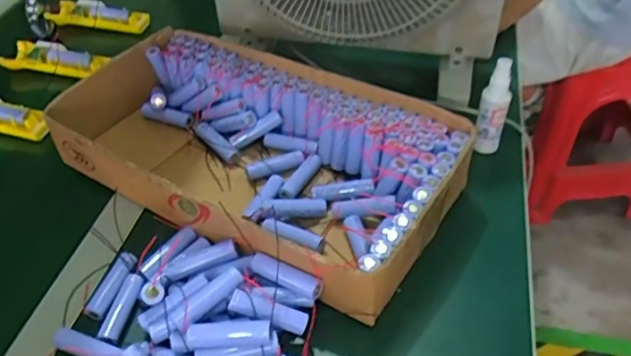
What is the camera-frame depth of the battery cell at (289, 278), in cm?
47.7
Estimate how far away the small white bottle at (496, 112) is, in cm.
61.7
